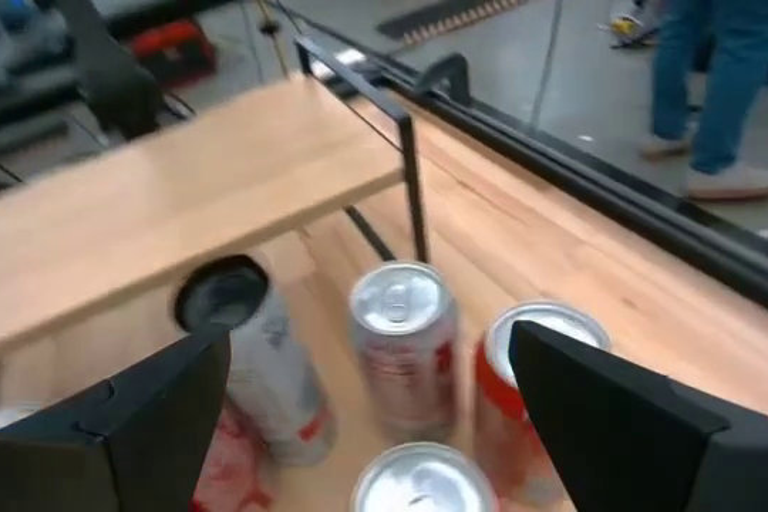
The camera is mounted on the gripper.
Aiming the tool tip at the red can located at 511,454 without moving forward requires 8.1 cm to the right and 11.9 cm down.
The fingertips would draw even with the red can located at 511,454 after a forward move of 8.6 cm.
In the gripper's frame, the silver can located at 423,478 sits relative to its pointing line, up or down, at 9.7 cm down.
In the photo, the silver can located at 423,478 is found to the right of the gripper.
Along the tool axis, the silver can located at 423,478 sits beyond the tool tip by 5.0 cm.
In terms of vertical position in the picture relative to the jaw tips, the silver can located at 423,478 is further down.
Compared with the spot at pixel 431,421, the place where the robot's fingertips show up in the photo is higher.
